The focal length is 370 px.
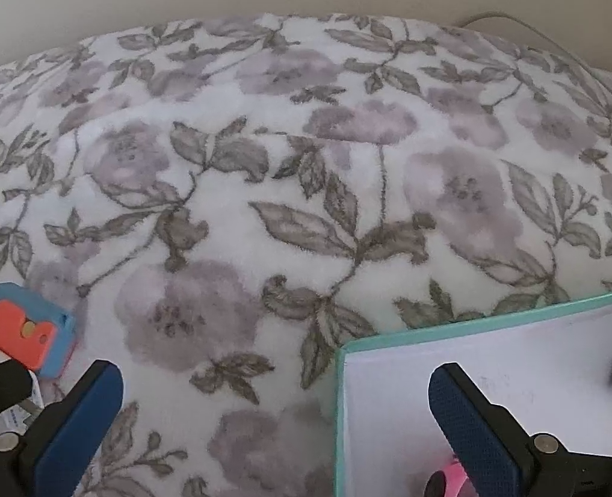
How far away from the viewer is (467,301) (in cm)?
17.1

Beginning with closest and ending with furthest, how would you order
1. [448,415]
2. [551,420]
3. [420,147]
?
1. [448,415]
2. [551,420]
3. [420,147]

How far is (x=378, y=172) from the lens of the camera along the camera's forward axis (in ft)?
0.67

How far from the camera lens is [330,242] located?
0.19m

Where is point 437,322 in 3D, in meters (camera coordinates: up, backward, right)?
(-0.035, -0.166, 0.063)

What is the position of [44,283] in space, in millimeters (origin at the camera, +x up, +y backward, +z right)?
(-21, -182, -156)

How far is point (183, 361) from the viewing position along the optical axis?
0.16 meters

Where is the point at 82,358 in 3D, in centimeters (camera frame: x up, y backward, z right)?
(-5.8, -16.2, -11.5)

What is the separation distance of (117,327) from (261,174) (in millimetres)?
116

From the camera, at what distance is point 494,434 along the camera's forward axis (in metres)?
0.07

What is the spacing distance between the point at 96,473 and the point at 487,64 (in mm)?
389

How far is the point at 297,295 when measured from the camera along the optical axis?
17.4 centimetres

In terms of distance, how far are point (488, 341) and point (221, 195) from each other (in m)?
0.16

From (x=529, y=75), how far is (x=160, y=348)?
348mm

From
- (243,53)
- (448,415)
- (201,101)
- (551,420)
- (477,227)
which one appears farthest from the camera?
(243,53)

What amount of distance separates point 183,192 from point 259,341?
99 mm

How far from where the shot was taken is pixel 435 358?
0.506 ft

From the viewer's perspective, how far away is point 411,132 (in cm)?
22.1

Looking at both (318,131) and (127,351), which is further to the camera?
(318,131)

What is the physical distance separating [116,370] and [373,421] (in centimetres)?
10.6

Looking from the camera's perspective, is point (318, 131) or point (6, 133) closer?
point (318, 131)

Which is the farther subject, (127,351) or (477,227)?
(477,227)

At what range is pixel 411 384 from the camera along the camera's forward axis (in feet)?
0.49
